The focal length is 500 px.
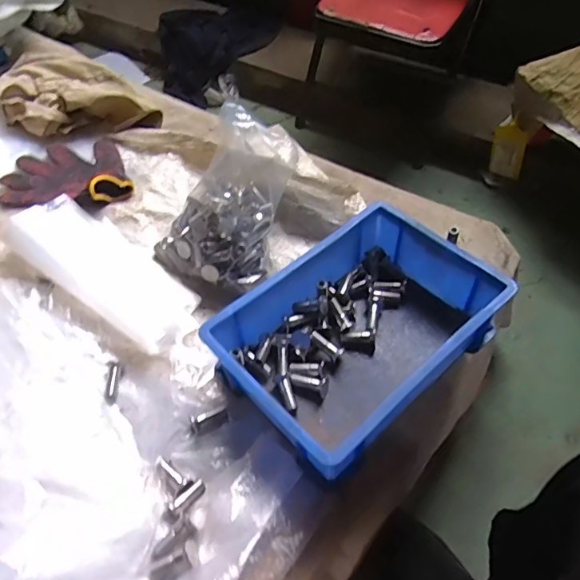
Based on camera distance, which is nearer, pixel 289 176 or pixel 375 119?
pixel 289 176

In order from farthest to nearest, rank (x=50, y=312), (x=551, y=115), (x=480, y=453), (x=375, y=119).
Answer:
(x=375, y=119) > (x=551, y=115) > (x=480, y=453) > (x=50, y=312)

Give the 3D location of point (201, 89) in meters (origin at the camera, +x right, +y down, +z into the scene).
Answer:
(-0.219, -0.497, 1.251)

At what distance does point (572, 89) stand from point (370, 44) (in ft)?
1.362

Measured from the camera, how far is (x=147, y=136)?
2.257 ft

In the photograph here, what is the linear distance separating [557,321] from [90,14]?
4.639 ft

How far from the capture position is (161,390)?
48.4 cm

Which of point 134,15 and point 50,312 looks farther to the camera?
point 134,15

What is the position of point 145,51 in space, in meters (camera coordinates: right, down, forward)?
(-0.388, -0.638, 1.346)

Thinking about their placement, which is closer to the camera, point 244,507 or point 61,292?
point 244,507

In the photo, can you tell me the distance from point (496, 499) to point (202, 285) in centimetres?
52.8

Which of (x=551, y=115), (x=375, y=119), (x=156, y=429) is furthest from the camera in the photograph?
(x=375, y=119)

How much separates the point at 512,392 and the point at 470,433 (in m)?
0.099

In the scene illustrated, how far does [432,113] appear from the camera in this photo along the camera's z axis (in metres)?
1.043

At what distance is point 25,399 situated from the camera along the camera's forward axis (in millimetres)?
462

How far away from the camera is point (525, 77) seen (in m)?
0.888

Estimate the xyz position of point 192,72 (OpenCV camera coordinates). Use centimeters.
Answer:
(-24.0, -53.8, 124.3)

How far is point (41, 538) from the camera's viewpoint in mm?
399

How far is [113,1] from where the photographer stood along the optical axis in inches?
55.47

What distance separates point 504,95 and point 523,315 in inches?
18.82

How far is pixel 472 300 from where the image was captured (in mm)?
503

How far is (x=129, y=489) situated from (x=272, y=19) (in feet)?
4.375

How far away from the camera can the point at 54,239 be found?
57.6 cm
